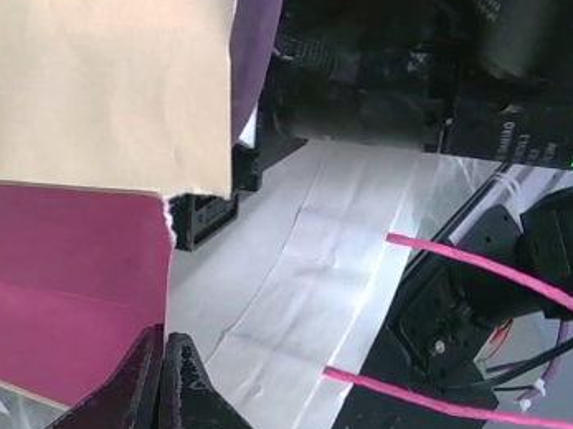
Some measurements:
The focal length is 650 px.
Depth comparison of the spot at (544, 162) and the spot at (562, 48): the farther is the spot at (544, 162).
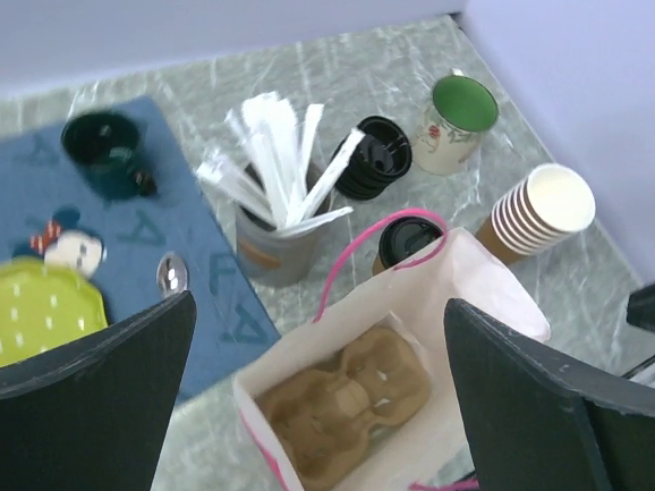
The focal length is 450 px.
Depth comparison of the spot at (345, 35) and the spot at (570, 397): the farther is the spot at (345, 35).
